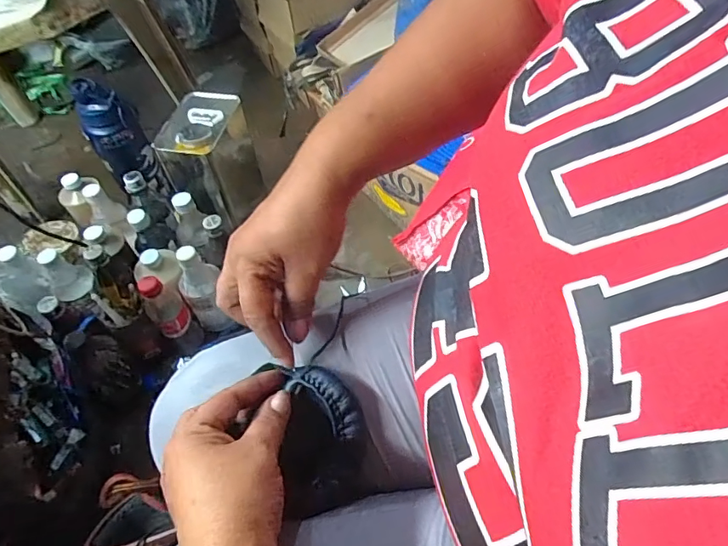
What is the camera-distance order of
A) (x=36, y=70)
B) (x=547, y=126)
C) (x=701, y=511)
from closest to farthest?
(x=701, y=511) < (x=547, y=126) < (x=36, y=70)

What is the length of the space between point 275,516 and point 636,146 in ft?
0.759

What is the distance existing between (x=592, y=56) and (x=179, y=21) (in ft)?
4.664

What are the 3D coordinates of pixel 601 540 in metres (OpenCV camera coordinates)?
(0.062, 0.070, 0.129)

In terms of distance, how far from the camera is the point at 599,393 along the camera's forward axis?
0.147 m

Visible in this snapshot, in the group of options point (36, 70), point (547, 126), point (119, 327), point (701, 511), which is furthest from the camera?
point (36, 70)

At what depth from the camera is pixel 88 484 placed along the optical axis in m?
0.714

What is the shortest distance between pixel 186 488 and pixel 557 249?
21.4 centimetres

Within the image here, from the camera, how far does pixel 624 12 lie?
0.547 ft

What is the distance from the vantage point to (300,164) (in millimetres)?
319

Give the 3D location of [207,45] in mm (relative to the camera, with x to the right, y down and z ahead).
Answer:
(-430, -627, 1367)

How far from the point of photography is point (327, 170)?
31.0 centimetres

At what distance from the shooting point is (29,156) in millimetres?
1148

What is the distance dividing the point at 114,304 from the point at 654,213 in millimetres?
750

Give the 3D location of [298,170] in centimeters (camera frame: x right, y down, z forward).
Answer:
(-4.2, -6.5, 31.7)

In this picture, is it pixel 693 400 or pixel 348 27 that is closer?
pixel 693 400

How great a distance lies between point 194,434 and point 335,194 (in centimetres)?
16.4

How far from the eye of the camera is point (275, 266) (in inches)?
12.53

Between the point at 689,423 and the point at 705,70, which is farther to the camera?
the point at 705,70

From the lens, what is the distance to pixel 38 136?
3.890 feet

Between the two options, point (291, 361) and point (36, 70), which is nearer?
point (291, 361)

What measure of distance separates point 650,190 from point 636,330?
42mm

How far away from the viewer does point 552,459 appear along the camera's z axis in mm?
152
